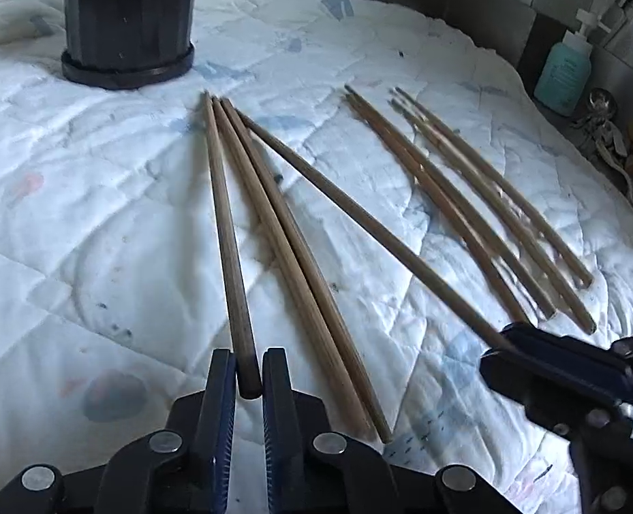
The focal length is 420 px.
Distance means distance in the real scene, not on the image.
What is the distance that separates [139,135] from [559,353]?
246 mm

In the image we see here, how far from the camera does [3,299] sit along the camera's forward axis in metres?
0.138

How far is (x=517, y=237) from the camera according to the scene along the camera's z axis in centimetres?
24.9

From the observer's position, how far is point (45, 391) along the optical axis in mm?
120

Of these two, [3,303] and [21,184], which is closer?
[3,303]

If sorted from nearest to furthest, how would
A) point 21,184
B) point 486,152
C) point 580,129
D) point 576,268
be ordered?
point 21,184 < point 576,268 < point 486,152 < point 580,129

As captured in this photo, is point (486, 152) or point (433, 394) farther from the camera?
point (486, 152)

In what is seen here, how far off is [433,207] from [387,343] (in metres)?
0.108

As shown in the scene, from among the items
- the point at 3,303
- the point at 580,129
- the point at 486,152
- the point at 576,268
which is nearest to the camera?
the point at 3,303

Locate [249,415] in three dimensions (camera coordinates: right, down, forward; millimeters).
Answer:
(-22, 56, 139)

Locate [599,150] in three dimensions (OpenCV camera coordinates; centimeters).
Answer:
(38.9, -13.8, 45.9)

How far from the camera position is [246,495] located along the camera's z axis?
0.388 feet

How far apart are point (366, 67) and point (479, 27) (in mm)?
359

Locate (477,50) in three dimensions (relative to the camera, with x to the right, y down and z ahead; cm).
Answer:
(24.1, -28.9, 51.8)

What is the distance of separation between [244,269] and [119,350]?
0.214ft

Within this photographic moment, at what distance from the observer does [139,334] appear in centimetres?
14.7

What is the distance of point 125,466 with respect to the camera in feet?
0.221

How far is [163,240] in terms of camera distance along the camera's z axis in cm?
18.1

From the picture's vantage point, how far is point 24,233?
0.162 m

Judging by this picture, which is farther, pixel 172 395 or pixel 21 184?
pixel 21 184

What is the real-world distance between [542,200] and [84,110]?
1.119 ft

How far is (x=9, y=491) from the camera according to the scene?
5.3 cm

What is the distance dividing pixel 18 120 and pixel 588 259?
0.411 meters
